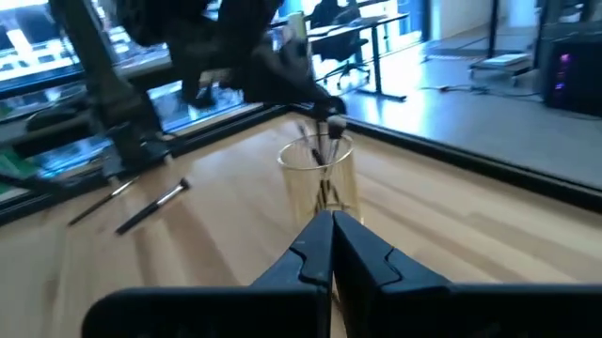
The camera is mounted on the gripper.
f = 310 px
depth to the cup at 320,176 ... 30 centimeters
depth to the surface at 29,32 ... 269 centimeters
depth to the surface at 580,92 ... 229 centimeters
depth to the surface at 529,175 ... 35 centimeters
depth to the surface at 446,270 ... 28 centimeters
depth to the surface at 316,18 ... 344 centimeters
